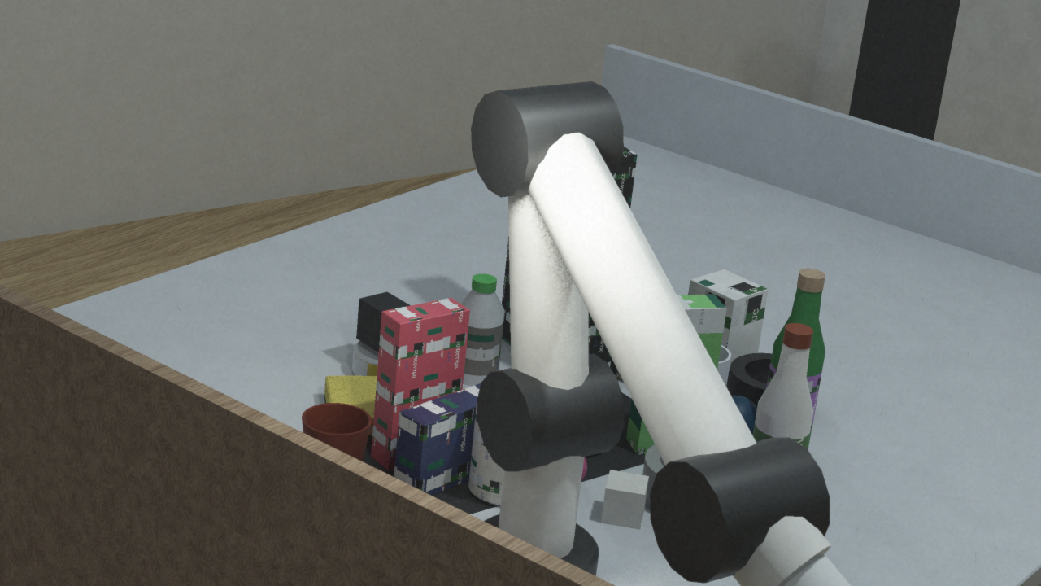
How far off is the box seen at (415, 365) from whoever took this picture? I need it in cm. roughly 208 cm
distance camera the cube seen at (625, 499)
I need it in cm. roughly 204 cm
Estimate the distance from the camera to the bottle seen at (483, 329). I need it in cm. roughly 230 cm
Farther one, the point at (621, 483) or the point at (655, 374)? the point at (621, 483)
